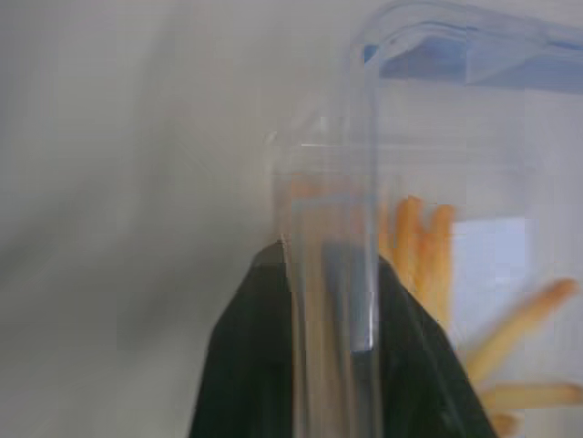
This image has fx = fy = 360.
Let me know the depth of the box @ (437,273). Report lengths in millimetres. The camera is 133 millimetres from the box @ (437,273).
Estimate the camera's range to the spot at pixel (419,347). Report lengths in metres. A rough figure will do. Looks like 0.06 metres.
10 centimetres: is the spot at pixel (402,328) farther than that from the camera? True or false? False.
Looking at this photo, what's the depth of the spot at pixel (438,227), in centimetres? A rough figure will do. Roughly 13 centimetres.
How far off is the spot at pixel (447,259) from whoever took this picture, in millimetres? 135 millimetres from the camera.
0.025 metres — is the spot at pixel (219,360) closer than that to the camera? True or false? False.
